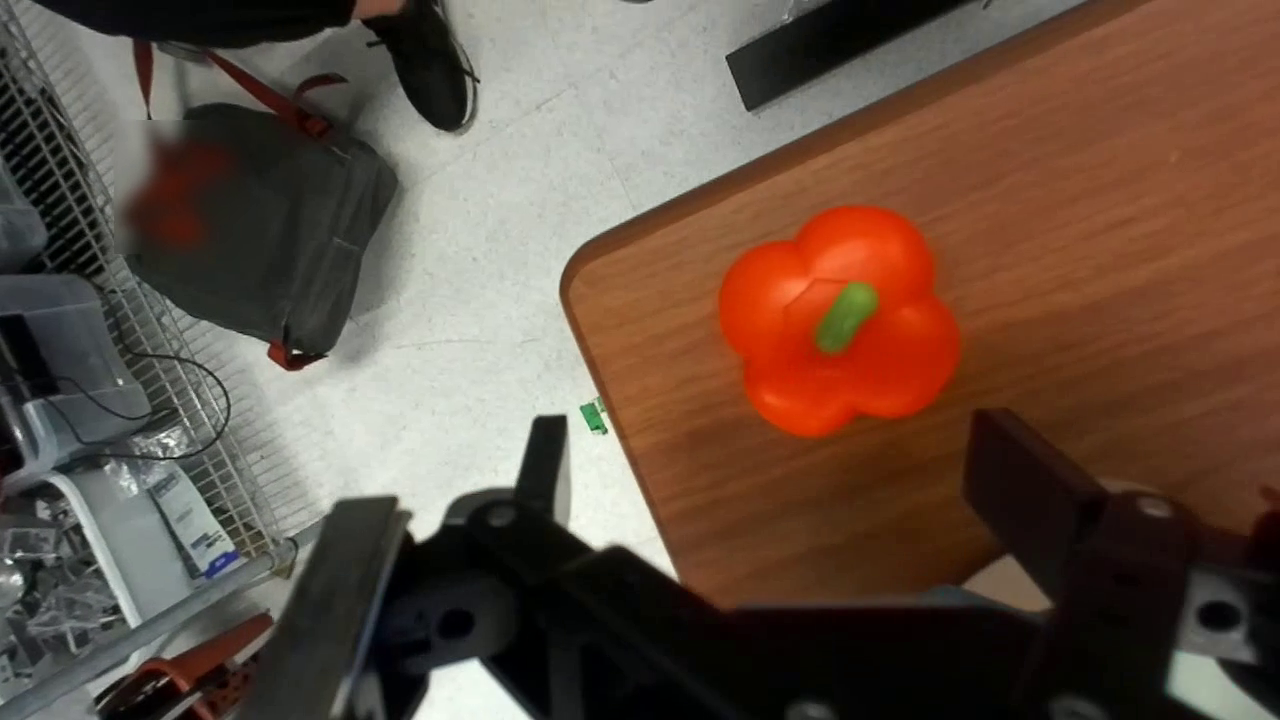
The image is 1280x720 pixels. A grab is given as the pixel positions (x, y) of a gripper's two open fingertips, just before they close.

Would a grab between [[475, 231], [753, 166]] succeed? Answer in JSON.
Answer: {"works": false, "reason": "misses"}

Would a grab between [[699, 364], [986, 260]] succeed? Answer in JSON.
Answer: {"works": true}

